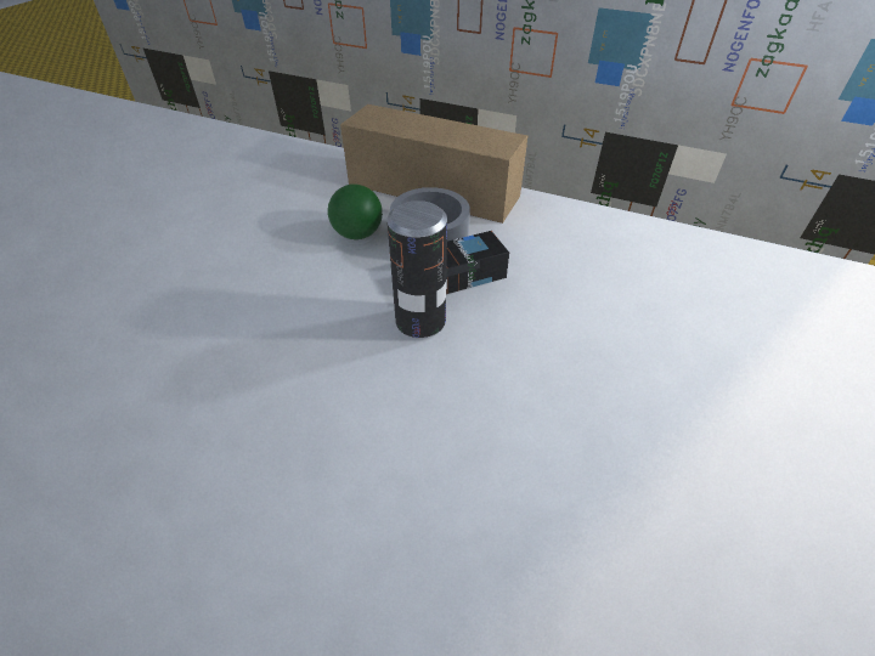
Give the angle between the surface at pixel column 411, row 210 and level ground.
0°
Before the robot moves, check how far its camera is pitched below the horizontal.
46°
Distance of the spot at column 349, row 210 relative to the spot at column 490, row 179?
18 centimeters
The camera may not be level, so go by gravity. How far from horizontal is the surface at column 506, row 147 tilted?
0°
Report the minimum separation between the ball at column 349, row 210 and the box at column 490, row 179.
7 centimeters
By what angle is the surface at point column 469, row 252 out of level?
0°
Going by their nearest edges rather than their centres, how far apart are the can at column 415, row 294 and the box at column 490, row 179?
18 centimeters
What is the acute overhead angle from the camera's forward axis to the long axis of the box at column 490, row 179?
65°
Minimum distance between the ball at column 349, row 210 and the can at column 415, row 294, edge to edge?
12 centimeters
